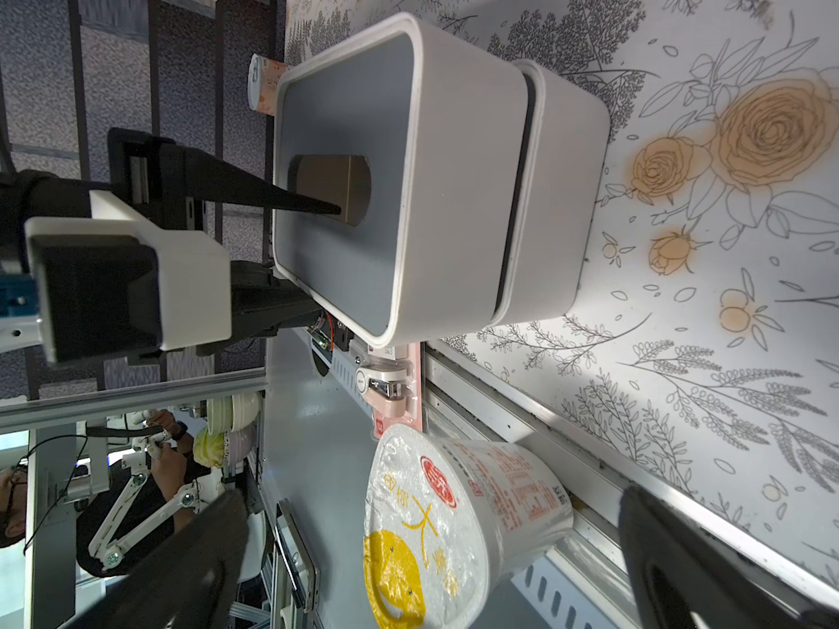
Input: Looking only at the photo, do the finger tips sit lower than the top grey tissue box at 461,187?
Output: yes
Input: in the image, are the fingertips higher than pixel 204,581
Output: yes
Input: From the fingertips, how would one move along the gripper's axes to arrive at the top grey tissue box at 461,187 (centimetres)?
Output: 1.2 centimeters to the right, 5.6 centimeters up, 9.1 centimeters forward
